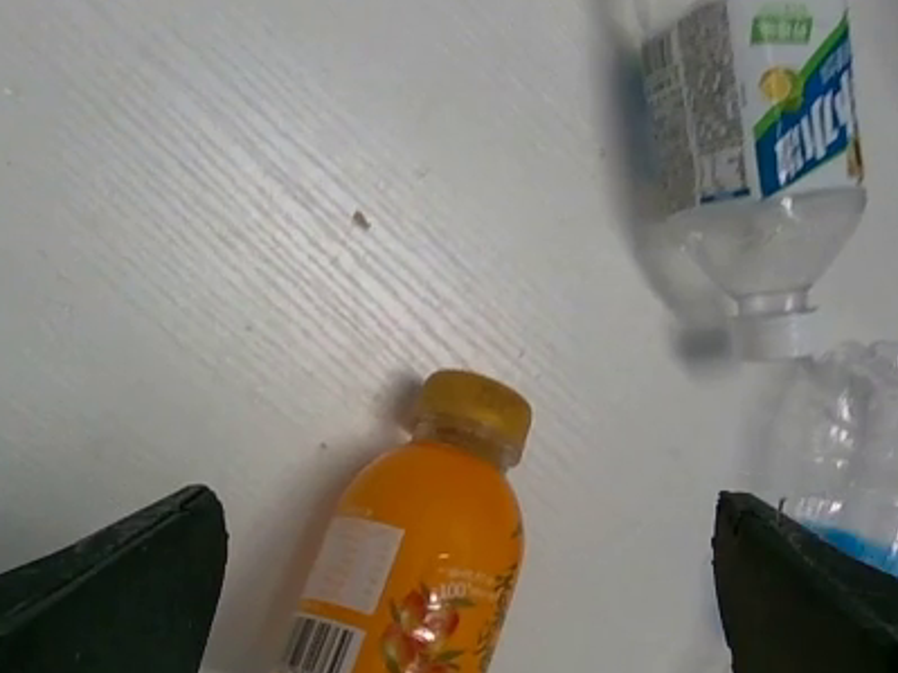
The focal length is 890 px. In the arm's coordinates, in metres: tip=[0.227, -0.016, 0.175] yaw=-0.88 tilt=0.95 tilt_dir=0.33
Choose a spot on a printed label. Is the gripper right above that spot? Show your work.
Printed label: pixel (750, 75)
Spot straight below the gripper: (266, 451)
Gap right in the picture ≈ 0.146 m
Gap up in the picture ≈ 0.127 m
Picture right, in the arm's axes = (cos(yaw), sin(yaw)) = (cos(-0.88), sin(-0.88)) = (0.637, -0.771)
Picture up, in the arm's axes = (-sin(yaw), cos(yaw)) = (0.771, 0.637)
Move = gap right × picture right + gap up × picture up = 0.146 × (0.637, -0.771) + 0.127 × (0.771, 0.637) = (0.191, -0.032) m
Goal = tip + move = (0.227, -0.016) + (0.191, -0.032) = (0.418, -0.048) m
Length of the move = √(0.191² + (-0.032)²) = 0.194 m
Lined up (within 0.02 m)? 0.194 ≥ 0.02, so no
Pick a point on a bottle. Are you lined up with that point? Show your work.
Bottle: pixel (410, 584)
Spot straight below the gripper: (266, 451)
Gap right in the picture ≈ 0.028 m
Gap up in the picture ≈ -0.035 m
Picture right, in the arm's axes = (cos(yaw), sin(yaw)) = (cos(-0.88), sin(-0.88)) = (0.637, -0.771)
Picture up, in the arm's axes = (-sin(yaw), cos(yaw)) = (0.771, 0.637)
Move = gap right × picture right + gap up × picture up = 0.028 × (0.637, -0.771) + (-0.035) × (0.771, 0.637) = (-0.009, -0.044) m
Goal = tip + move = (0.227, -0.016) + (-0.009, -0.044) = (0.218, -0.060) m
Length of the move = √((-0.009)² + (-0.044)²) = 0.045 m
Lined up (within 0.02 m)? 0.045 ≥ 0.02, so no
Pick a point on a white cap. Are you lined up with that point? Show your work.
White cap: pixel (766, 336)
Spot straight below the gripper: (266, 451)
Gap right in the picture ≈ 0.174 m
Gap up in the picture ≈ 0.041 m
Picture right, in the arm's axes = (cos(yaw), sin(yaw)) = (cos(-0.88), sin(-0.88)) = (0.637, -0.771)
Picture up, in the arm's axes = (-sin(yaw), cos(yaw)) = (0.771, 0.637)
Move = gap right × picture right + gap up × picture up = 0.174 × (0.637, -0.771) + 0.041 × (0.771, 0.637) = (0.142, -0.108) m
Goal = tip + move = (0.227, -0.016) + (0.142, -0.108) = (0.369, -0.124) m
Length of the move = √(0.142² + (-0.108)²) = 0.178 m
Lined up (within 0.02 m)? 0.178 ≥ 0.02, so no
